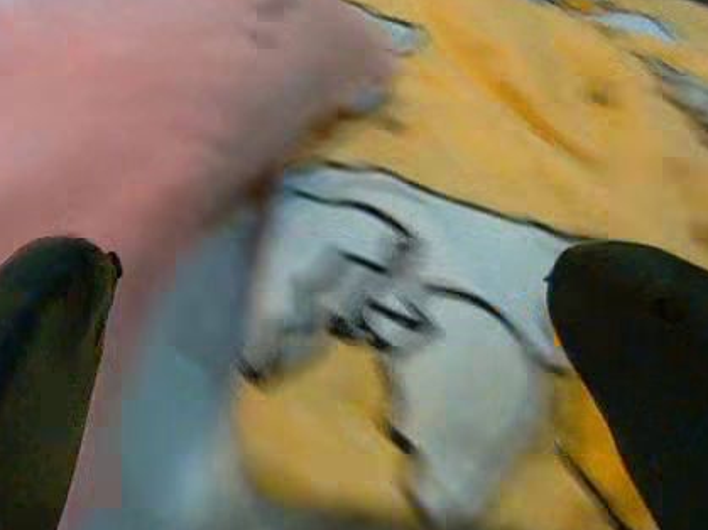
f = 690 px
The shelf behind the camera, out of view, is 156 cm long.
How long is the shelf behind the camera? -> The shelf behind the camera is 156 cm long.
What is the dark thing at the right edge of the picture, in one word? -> Finger
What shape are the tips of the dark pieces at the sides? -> The tips are rounded.
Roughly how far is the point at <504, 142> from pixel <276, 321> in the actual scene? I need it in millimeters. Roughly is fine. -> I get 229 mm.
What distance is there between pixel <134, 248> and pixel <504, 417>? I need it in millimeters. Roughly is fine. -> Roughly 208 mm.
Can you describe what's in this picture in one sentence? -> Two dark gripper fingers reach toward yellow fabric-like material printed with pale shapes and black outlines, with a blurry pink object at the upper left.
